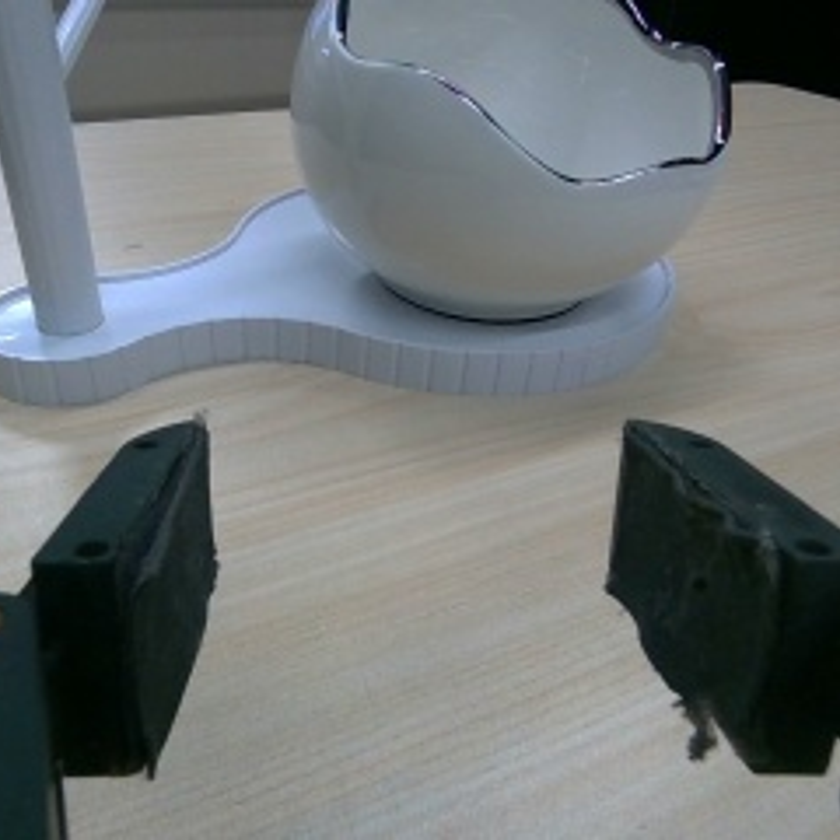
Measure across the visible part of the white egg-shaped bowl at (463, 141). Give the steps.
Real size ~ 12.0 cm
Edge pixels: (299, 159), (719, 159)
Size in pixels = 719 - 299 = 420 px
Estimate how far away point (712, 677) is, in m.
0.08
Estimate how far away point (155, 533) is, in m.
0.08
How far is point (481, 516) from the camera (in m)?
0.19
